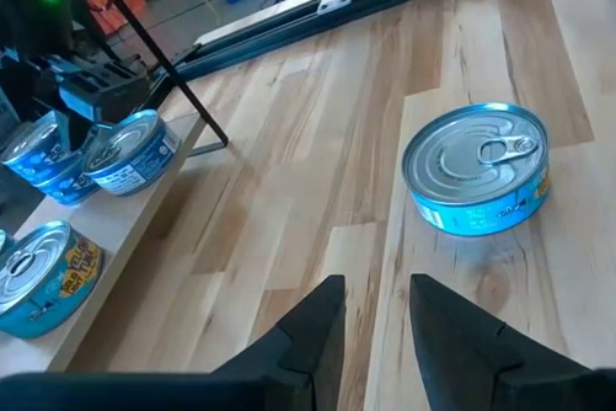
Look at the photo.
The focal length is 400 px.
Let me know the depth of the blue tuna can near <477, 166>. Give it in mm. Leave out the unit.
229

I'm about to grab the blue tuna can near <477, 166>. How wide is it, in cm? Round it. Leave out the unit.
8

